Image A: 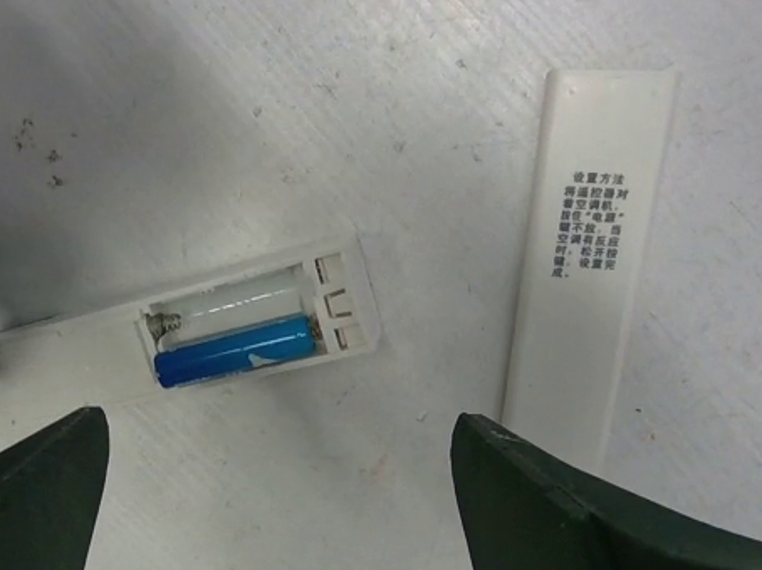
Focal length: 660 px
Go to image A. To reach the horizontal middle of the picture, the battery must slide right.
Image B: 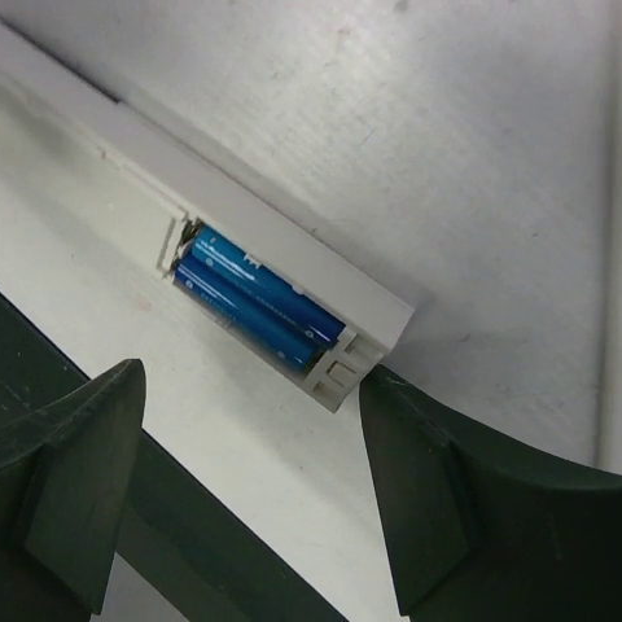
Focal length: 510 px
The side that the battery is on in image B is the left.
